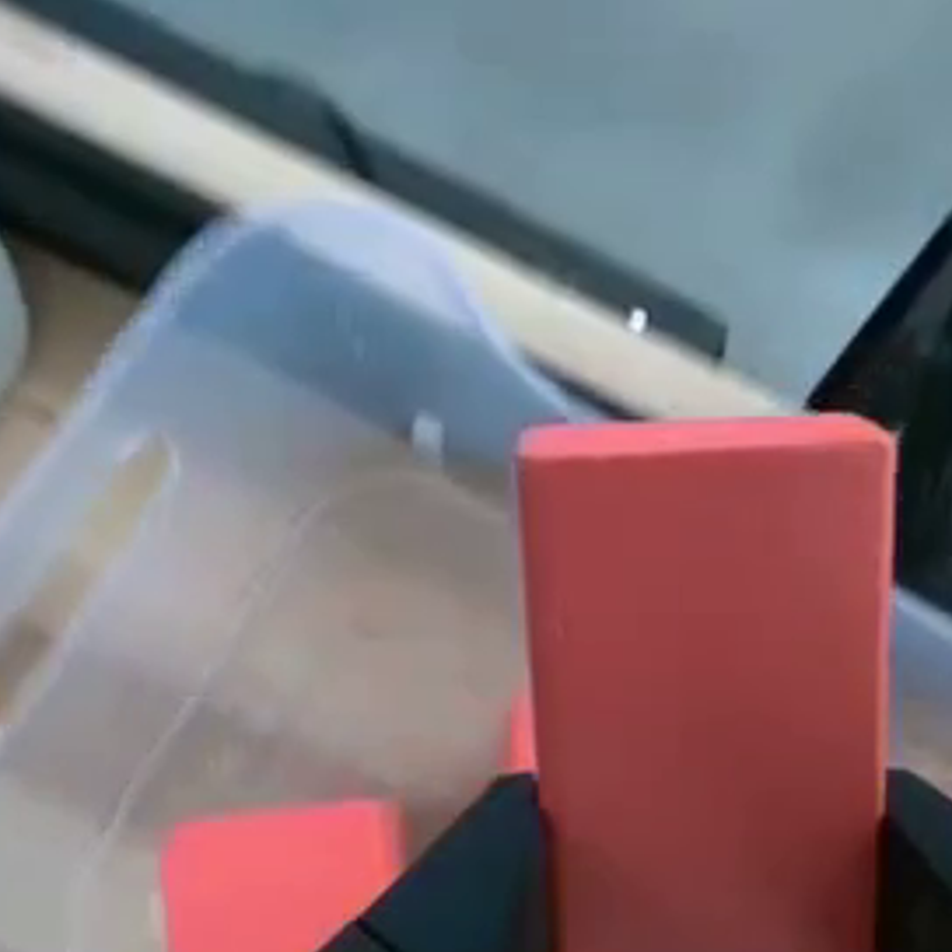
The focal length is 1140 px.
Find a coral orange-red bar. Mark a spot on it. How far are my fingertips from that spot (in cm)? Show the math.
Where the fingertips would meet: at (700, 821), depth ~ 10.9 cm
Coral orange-red bar: at (708, 747), depth ~ 9.1 cm
Forward = object depth - fingertip depth = 9.1 - 10.9 = -1.8 cm
Right of the fingertips ~ -0.1 cm
Down from the fingertips ~ -0.9 cm
Distance = sqrt(forward**2 + right**2 + down**2) = sqrt((-1.8)**2 + (-0.1)**2 + (-0.9)**2) = 2.0 cm
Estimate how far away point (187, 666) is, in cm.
22.2
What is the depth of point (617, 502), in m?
0.086
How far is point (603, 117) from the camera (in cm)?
110.4
